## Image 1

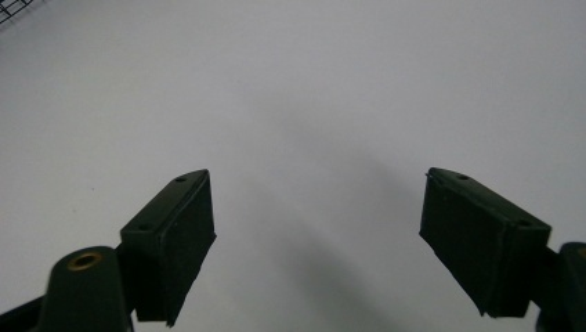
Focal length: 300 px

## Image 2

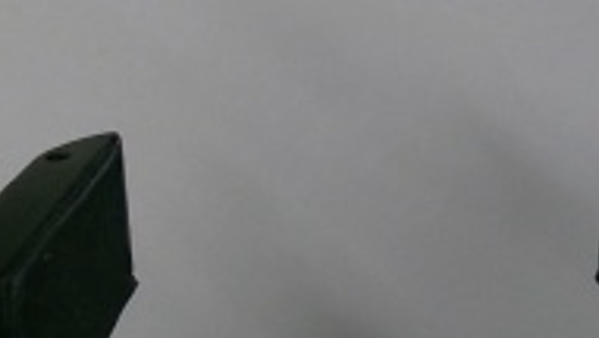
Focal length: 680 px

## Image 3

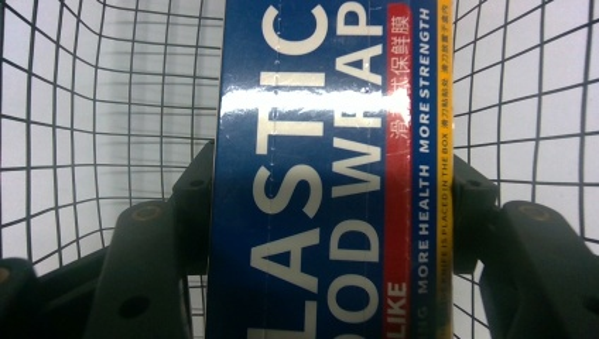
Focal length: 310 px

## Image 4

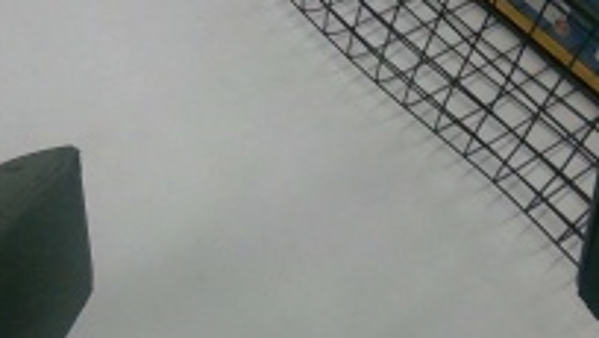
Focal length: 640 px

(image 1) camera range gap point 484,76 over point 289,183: 3 centimetres
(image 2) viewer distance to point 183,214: 17 centimetres
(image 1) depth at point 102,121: 17 centimetres
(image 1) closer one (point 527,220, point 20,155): point 527,220
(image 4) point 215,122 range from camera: 22 centimetres
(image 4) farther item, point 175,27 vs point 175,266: point 175,27
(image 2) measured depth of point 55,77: 18 centimetres
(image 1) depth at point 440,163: 17 centimetres
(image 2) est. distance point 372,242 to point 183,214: 5 centimetres
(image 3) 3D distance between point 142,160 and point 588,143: 22 centimetres
